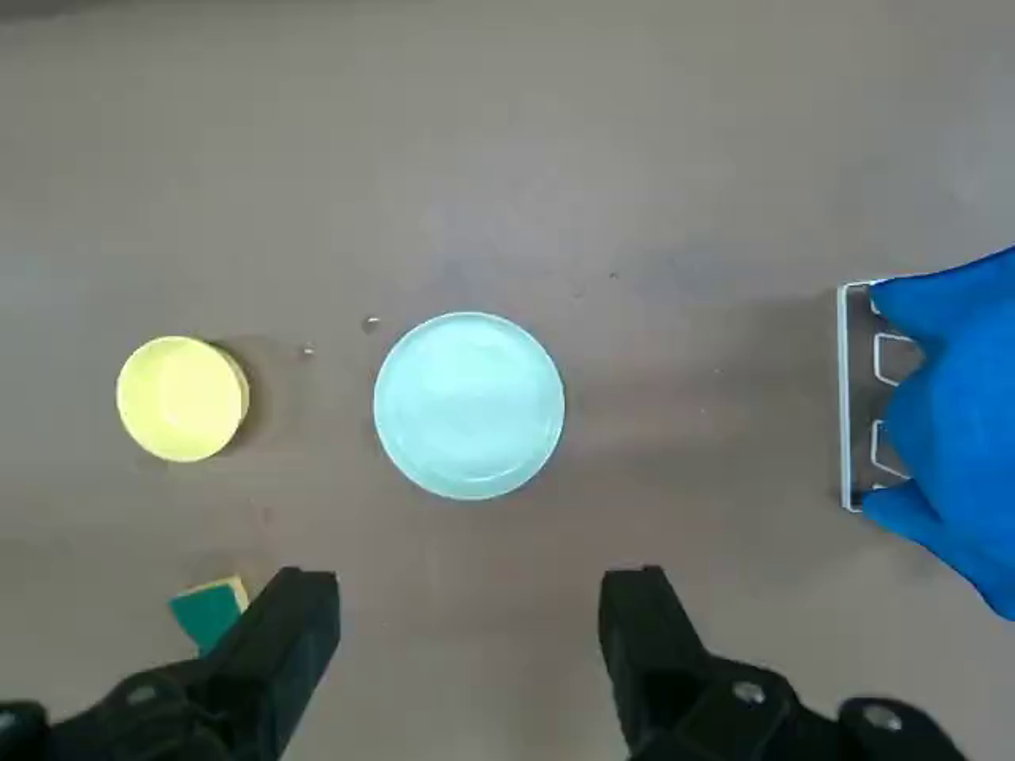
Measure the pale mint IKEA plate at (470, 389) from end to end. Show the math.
Physical span ≈ 18.3 cm
Edge pixels: (375, 405), (563, 405)
Apparent span = 563 - 375 = 188 px
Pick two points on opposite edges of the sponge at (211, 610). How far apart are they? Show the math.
Physical span ≈ 7.4 cm
Edge pixels: (183, 630), (245, 588)
Apparent span = √((245 - 183)² + (630 - 588)²) = 75 px
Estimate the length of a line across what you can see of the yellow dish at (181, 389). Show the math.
Physical span ≈ 11.6 cm
Edge pixels: (152, 453), (207, 344)
Apparent span = √((207 - 152)² + (453 - 344)²) = 122 px
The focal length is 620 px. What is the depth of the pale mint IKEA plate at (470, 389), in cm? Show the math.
Distance = focal length · physical span / apparent span = 620 · 18.3 / 188 = 60.4 cm
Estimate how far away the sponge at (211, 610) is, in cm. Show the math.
Distance = focal length · physical span / apparent span = 620 · 7.4 / 75 = 61.2 cm
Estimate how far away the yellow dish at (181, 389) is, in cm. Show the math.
Distance = focal length · physical span / apparent span = 620 · 11.6 / 122 = 59.0 cm
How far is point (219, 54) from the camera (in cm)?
56.9
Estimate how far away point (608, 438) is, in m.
0.613
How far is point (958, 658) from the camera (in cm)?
64.0
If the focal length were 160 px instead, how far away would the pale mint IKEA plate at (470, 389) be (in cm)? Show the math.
Distance = focal length · physical span / apparent span = 160 · 18.3 / 188 = 15.6 cm
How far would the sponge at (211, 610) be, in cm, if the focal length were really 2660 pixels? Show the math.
Distance = focal length · physical span / apparent span = 2660 · 7.4 / 75 = 262.5 cm
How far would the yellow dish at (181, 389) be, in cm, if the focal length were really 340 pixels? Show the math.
Distance = focal length · physical span / apparent span = 340 · 11.6 / 122 = 32.3 cm
